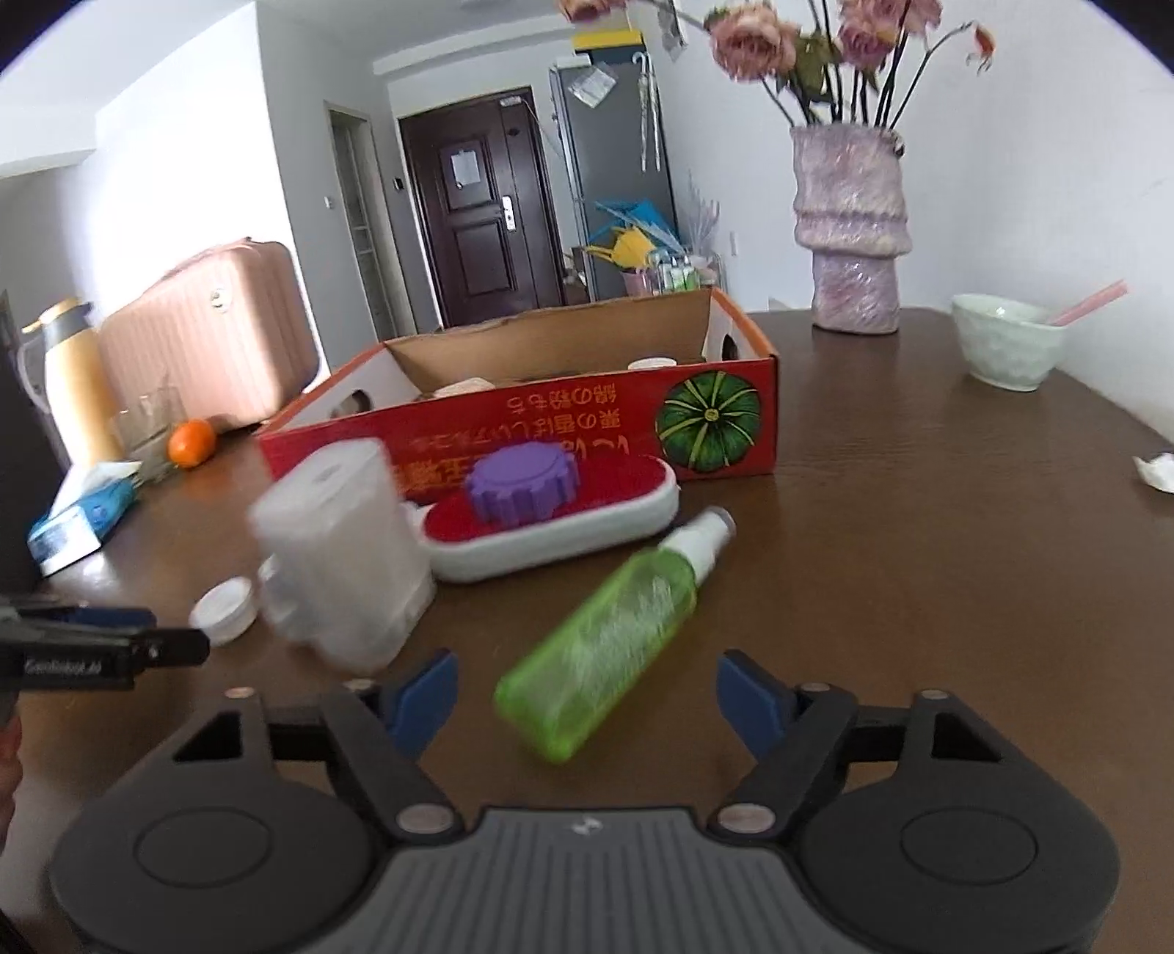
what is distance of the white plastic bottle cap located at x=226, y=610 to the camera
24 cm

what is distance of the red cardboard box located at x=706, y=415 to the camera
28 cm

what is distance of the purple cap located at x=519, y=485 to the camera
24 cm

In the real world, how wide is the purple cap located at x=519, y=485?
5 cm

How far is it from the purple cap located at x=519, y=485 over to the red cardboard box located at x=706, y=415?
11 cm

